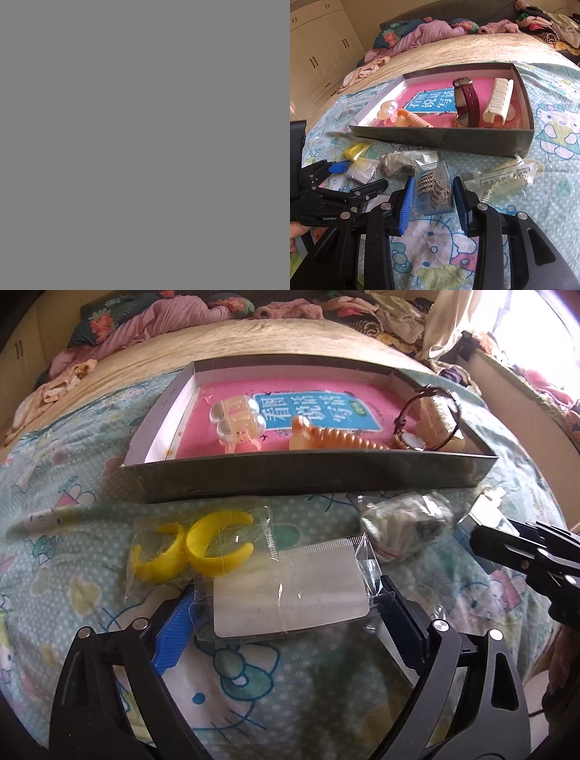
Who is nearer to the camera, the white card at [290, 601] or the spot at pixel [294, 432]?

white card at [290, 601]

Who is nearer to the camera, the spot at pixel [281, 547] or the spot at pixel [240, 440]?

spot at pixel [281, 547]

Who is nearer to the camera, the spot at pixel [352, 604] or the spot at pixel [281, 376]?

spot at pixel [352, 604]

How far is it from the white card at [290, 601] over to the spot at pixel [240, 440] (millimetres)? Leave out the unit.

107

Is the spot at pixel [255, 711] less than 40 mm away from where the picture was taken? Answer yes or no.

No

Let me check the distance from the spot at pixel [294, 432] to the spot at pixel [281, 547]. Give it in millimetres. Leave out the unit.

82

